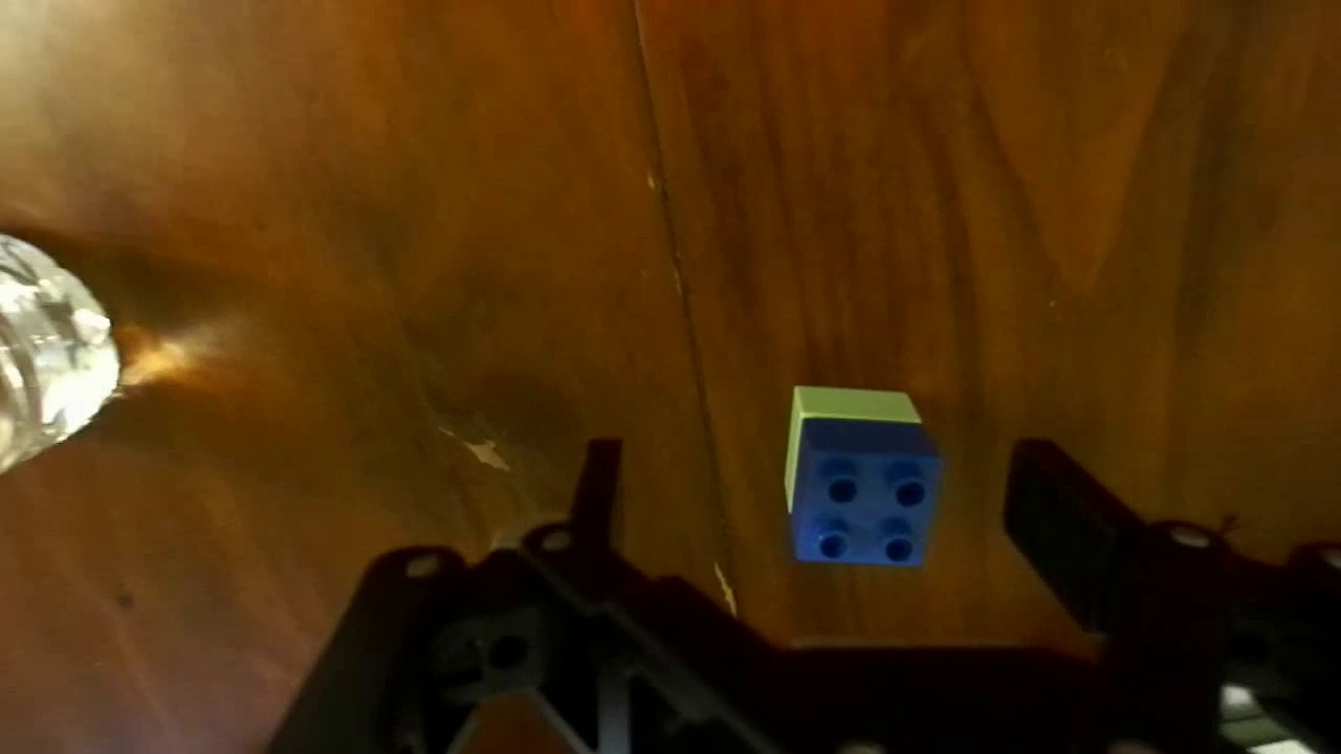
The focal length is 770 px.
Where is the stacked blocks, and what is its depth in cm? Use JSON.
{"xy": [865, 507], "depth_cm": 19.0}
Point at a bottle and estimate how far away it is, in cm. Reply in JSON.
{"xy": [53, 356], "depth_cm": 20.3}
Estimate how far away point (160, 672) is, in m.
0.28
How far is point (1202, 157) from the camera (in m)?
0.19
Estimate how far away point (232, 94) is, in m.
0.19
